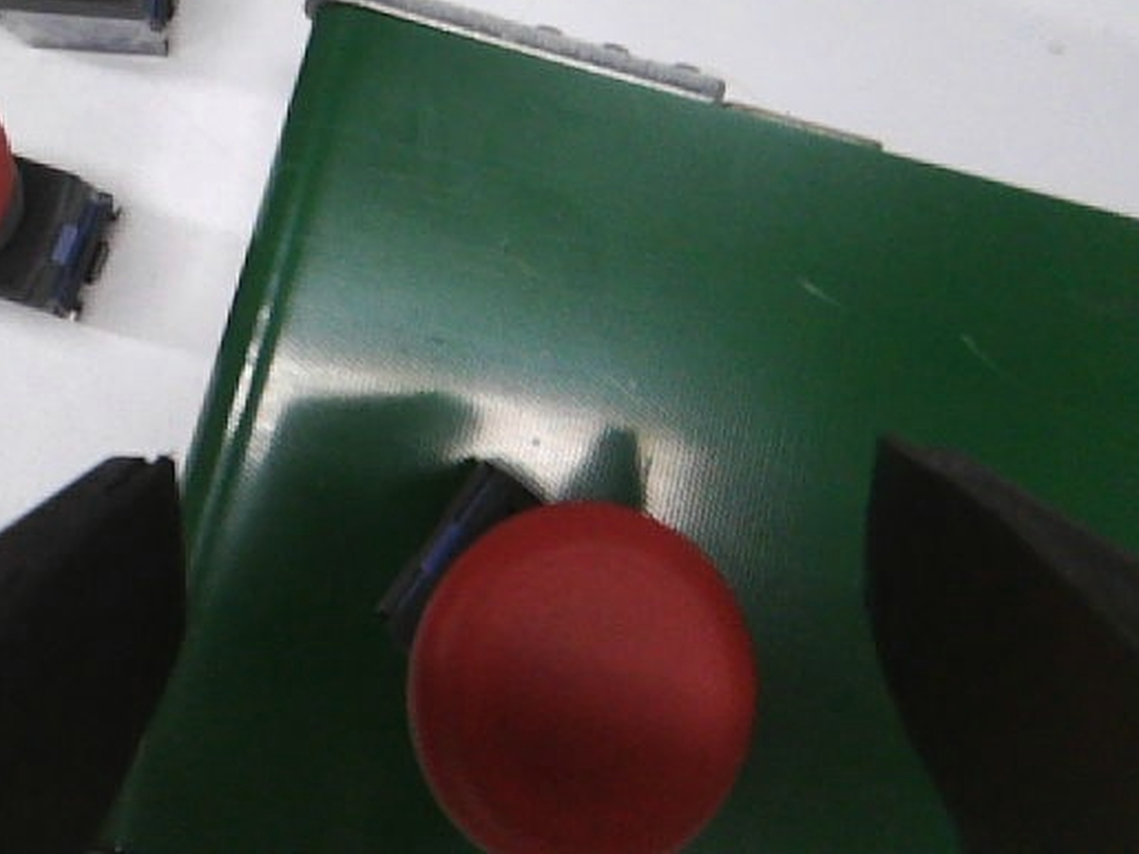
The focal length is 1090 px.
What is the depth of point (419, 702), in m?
0.121
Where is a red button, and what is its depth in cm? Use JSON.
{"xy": [582, 671], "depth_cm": 12.0}
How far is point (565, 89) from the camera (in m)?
0.206
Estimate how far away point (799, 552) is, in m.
0.199
